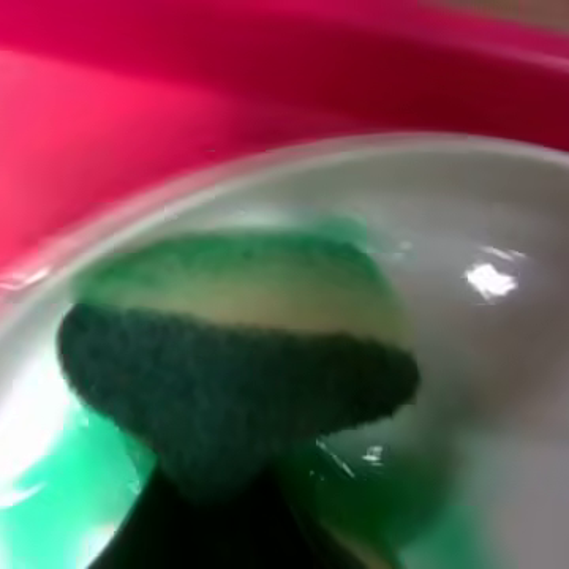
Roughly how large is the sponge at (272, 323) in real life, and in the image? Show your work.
Real size ≈ 5.5 cm
Edge pixels: (101, 413), (377, 269)
Size in pixels = √((377 − 101)² + (413 − 269)²) = 311 px
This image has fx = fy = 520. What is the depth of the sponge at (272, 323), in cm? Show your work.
Distance = focal length × real size / size in pixels = 520 × 5.5 / 311 = 9.2 cm
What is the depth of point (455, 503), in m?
0.109
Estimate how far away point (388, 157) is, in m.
0.087
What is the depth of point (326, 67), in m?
0.080
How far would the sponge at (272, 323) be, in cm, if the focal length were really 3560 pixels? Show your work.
Distance = focal length × real size / size in pixels = 3560 × 5.5 / 311 = 63.0 cm
